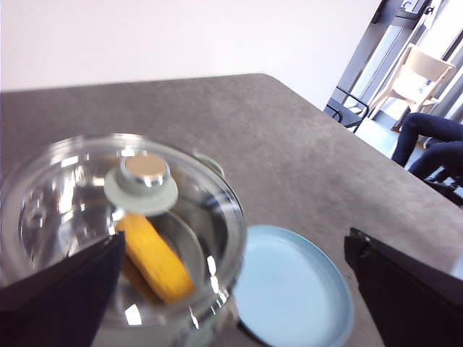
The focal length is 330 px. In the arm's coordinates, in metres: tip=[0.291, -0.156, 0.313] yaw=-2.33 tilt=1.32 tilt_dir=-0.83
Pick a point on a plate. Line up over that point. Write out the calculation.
Plate: at (294, 303)
Where the gripper would land: below the image
Error right in the image ≈ 0.169 m
Error up in the image ≈ 0.182 m
Image right, in the arm's axes = (cos(yaw), sin(yaw)) = (cos(-2.33), sin(-2.33)) = (-0.688, -0.725)
Image up, in the arm's axes = (-sin(yaw), cos(yaw)) = (0.725, -0.688)
Move = error right × image right + error up × image up = 0.169 × (-0.688, -0.725) + 0.182 × (0.725, -0.688) = (0.016, -0.248) m
Goal = tip + move = (0.291, -0.156) + (0.016, -0.248) = (0.307, -0.404) m
Distance to move = √(0.016² + (-0.248)²) = 0.249 m
Already lined up (within 0.02 m)? 0.249 ≥ 0.02, so no
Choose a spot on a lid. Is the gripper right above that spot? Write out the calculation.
Lid: at (65, 200)
Where the gripper would land: below the image
Error right in the image ≈ -0.144 m
Error up in the image ≈ 0.187 m
Image right, in the arm's axes = (cos(yaw), sin(yaw)) = (cos(-2.33), sin(-2.33)) = (-0.688, -0.725)
Image up, in the arm's axes = (-sin(yaw), cos(yaw)) = (0.725, -0.688)
Move = error right × image right + error up × image up = -0.144 × (-0.688, -0.725) + 0.187 × (0.725, -0.688) = (0.235, -0.024) m
Goal = tip + move = (0.291, -0.156) + (0.235, -0.024) = (0.526, -0.180) m
Distance to move = √(0.235² + (-0.024)²) = 0.236 m
Lined up (within 0.02 m)? 0.236 ≥ 0.02, so no
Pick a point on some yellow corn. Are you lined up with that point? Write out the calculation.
Yellow corn: at (140, 238)
Where the gripper would land: below the image
Error right in the image ≈ -0.056 m
Error up in the image ≈ 0.171 m
Image right, in the arm's axes = (cos(yaw), sin(yaw)) = (cos(-2.33), sin(-2.33)) = (-0.688, -0.725)
Image up, in the arm's axes = (-sin(yaw), cos(yaw)) = (0.725, -0.688)
Move = error right × image right + error up × image up = -0.056 × (-0.688, -0.725) + 0.171 × (0.725, -0.688) = (0.163, -0.077) m
Goal = tip + move = (0.291, -0.156) + (0.163, -0.077) = (0.454, -0.233) m
Distance to move = √(0.163² + (-0.077)²) = 0.180 m
Lined up (within 0.02 m)? 0.180 ≥ 0.02, so no
